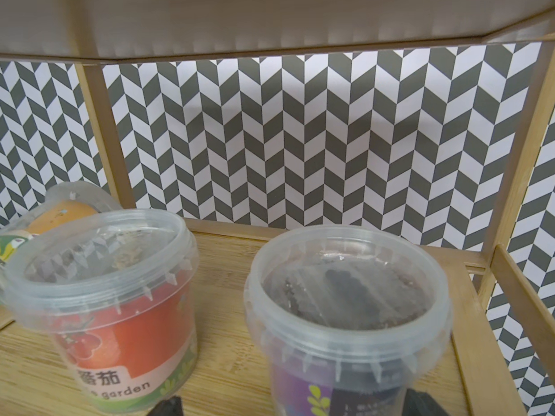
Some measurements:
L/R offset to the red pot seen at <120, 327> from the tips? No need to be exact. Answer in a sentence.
The lateral offset of the red pot seen at <120, 327> from the gripper fingertips is 0.06 m to the left.
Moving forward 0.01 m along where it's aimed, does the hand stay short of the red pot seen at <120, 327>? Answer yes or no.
Yes.
